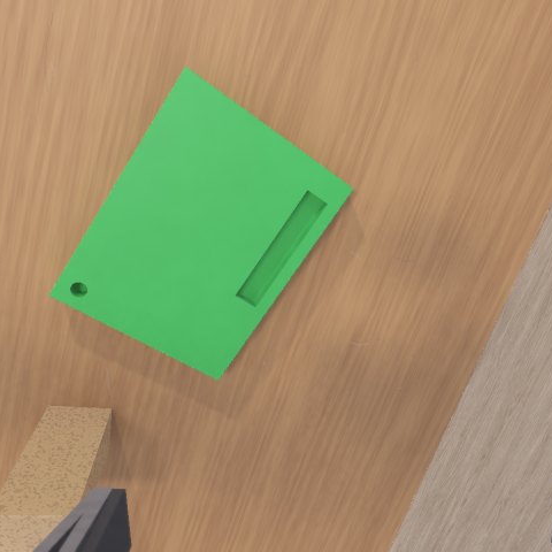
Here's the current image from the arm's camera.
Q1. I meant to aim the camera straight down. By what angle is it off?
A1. 20°.

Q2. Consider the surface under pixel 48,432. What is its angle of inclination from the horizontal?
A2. 90°.

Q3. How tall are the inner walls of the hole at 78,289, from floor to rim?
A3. 0.9 centimeters.

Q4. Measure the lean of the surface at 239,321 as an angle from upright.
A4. 90°.

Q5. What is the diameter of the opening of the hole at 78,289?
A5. 0.9 centimeters.

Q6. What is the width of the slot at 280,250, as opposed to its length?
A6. 1.4 centimeters.

